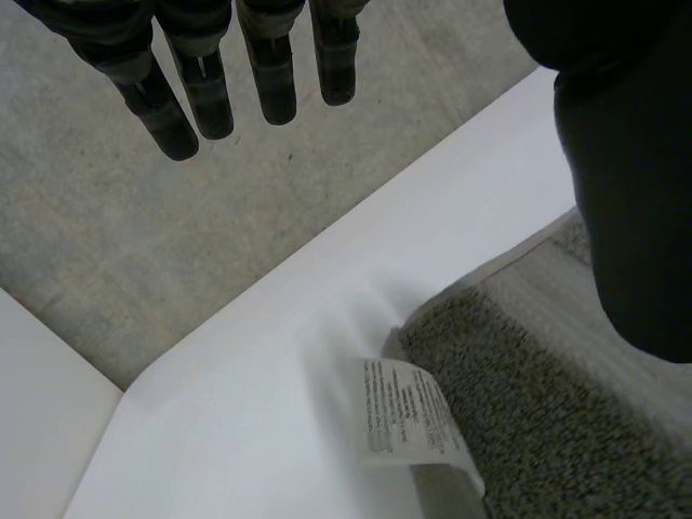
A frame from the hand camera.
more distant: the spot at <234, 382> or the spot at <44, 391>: the spot at <44, 391>
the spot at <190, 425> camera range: 0.33m
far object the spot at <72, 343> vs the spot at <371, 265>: the spot at <72, 343>
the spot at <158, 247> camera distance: 0.52m
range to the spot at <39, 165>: 0.47m
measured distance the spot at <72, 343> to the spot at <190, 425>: 0.30m
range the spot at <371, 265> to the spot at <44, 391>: 0.36m
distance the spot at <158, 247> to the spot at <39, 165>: 0.15m
